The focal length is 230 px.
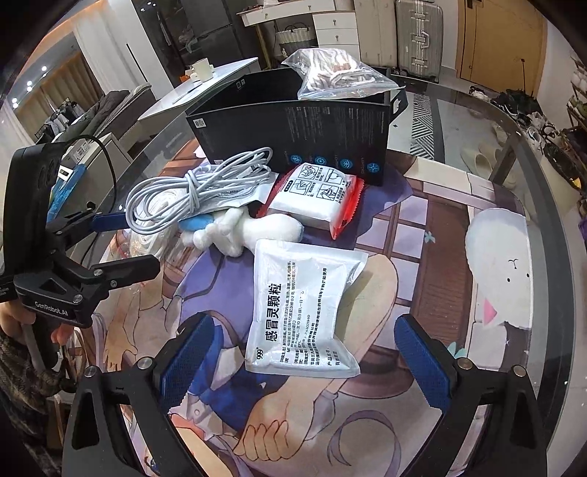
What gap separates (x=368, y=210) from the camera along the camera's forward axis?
6.61 inches

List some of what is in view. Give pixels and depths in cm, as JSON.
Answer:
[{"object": "sachet", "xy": [305, 308], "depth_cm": 12.8}]

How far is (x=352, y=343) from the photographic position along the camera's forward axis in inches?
4.96

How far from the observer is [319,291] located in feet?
0.417

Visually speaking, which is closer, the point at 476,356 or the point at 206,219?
the point at 476,356

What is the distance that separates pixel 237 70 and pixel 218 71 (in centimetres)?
19.9

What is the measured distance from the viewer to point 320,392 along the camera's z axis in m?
0.115

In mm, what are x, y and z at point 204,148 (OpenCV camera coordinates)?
(-102, -107, 195)

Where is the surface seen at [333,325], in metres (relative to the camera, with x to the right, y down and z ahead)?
(0.015, 0.037, 0.113)

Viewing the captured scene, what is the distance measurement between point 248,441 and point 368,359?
95mm

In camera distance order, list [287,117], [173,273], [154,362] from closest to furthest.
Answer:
[154,362], [287,117], [173,273]

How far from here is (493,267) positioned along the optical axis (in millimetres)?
127

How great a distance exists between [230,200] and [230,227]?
25 mm

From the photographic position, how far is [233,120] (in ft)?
0.516

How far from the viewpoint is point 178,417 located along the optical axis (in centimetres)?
11.3

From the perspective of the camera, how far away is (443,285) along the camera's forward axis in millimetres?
131

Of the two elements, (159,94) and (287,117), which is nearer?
(287,117)

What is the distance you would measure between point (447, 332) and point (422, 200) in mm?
106
